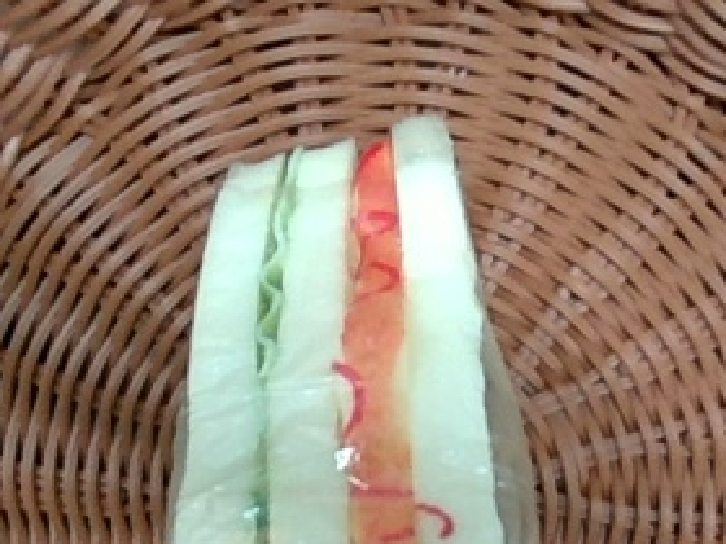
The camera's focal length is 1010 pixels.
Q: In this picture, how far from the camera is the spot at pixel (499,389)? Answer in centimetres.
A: 16.4
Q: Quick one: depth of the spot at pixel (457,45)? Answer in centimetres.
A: 21.8
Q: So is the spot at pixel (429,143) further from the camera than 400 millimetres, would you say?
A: Nope
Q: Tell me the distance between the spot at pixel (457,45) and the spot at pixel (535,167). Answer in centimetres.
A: 3.0
